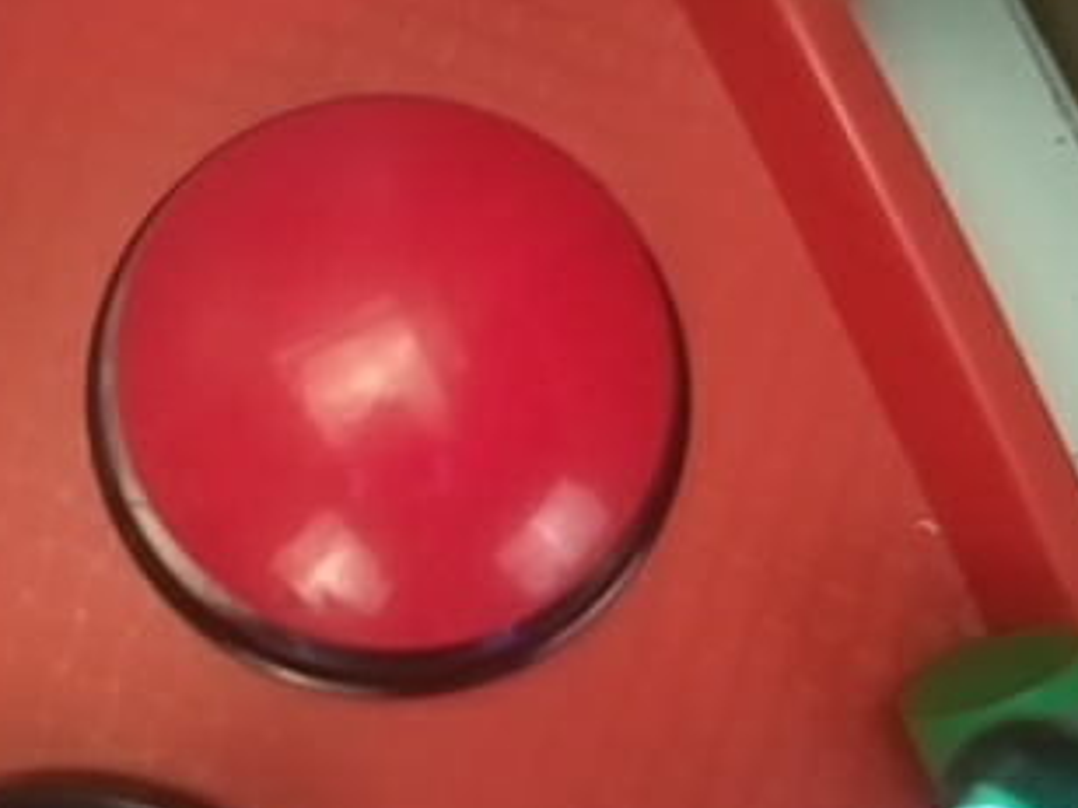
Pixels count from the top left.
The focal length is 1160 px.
Confirm or deny: the red button is wider than 0.2 meters.
No.
Depth to the red button, please. Roughly is fine.
0.15 meters.
